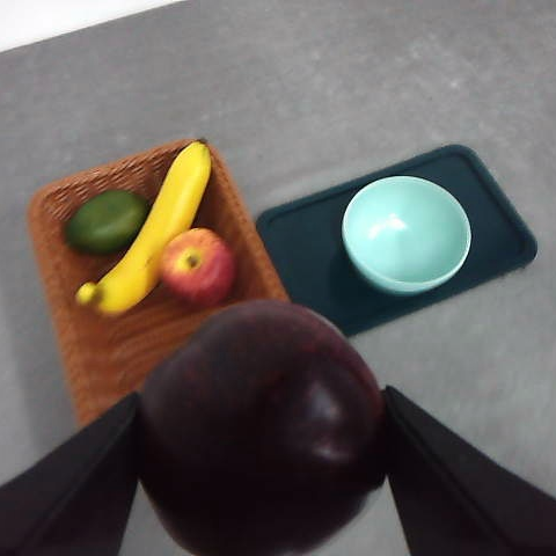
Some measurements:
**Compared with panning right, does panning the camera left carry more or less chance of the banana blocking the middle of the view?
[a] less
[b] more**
b

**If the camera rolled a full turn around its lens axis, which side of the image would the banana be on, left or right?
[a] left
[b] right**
a

